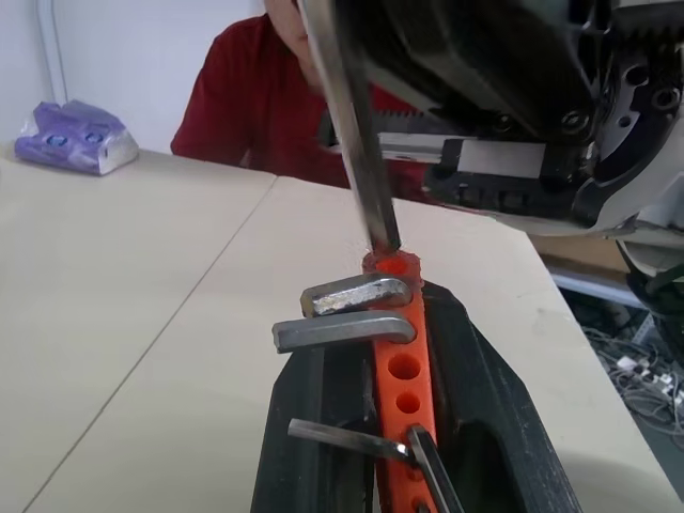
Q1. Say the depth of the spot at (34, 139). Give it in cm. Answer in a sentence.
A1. I'd say 53.4 centimetres.

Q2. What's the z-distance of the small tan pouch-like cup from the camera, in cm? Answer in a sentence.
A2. This image doesn't seem to have a small tan pouch-like cup in it.

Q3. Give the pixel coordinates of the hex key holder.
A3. (398, 363)

